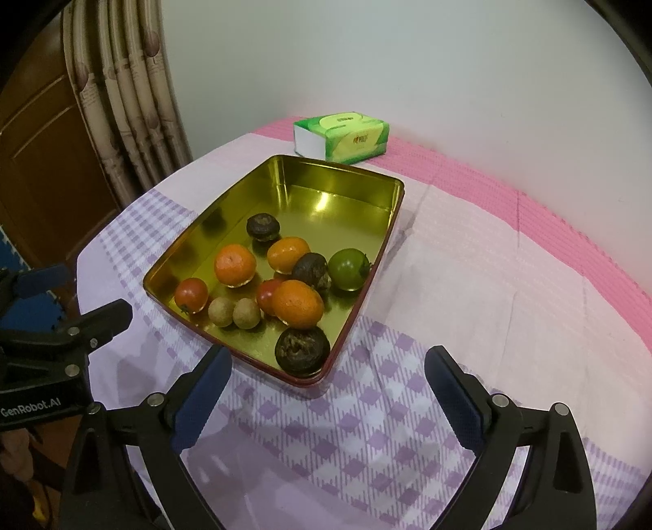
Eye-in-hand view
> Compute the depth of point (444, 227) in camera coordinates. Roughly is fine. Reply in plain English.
It's 11 inches away.
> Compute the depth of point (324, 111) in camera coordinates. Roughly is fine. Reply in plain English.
It's 20 inches away.
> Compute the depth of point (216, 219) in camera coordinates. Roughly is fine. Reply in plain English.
It's 10 inches away.
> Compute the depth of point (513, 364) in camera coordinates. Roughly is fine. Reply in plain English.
It's 7 inches away.
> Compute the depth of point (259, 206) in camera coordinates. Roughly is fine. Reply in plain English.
It's 12 inches away.
